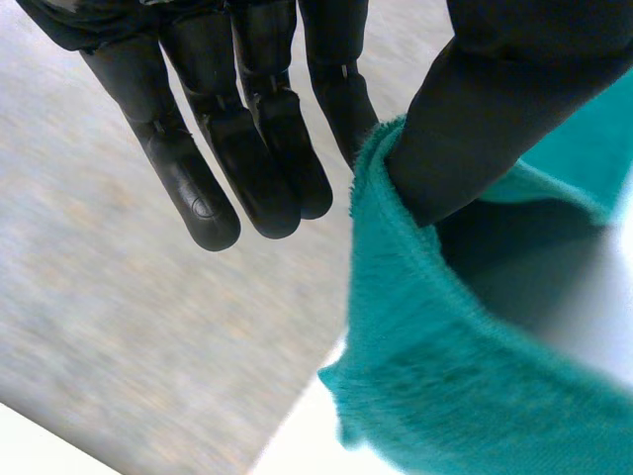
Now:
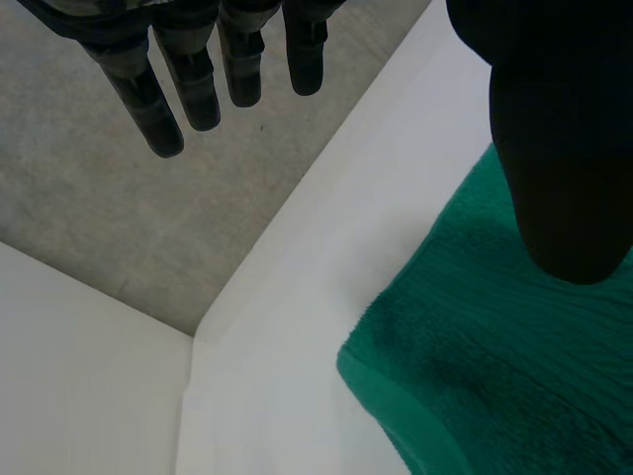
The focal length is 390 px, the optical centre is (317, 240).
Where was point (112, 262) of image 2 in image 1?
[140, 439]
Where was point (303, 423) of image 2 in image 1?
out of view
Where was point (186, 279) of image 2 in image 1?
[217, 457]
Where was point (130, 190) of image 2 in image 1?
[167, 360]
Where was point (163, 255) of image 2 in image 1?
[194, 430]
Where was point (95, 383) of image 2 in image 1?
out of view
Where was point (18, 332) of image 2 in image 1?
out of view
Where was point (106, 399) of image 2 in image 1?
out of view
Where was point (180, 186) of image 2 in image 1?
[217, 355]
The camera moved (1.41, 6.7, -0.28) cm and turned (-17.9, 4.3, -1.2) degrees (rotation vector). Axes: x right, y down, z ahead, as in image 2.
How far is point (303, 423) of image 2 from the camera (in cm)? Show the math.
Match in image 1: out of view, so can't triangulate
Depth ~ 26.6 cm
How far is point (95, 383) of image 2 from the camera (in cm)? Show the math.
Match in image 1: out of view, so can't triangulate
Depth ~ 43.5 cm
